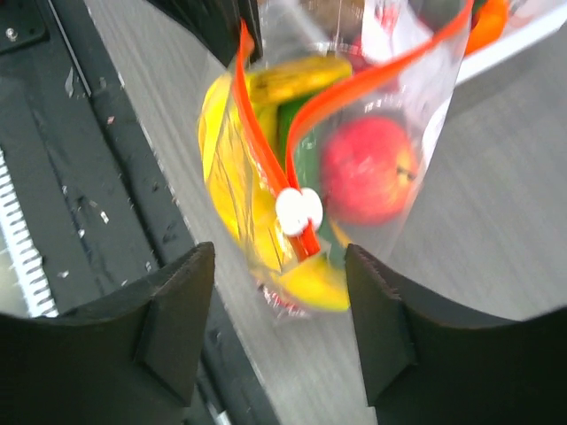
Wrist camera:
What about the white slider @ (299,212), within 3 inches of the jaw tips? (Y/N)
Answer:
Y
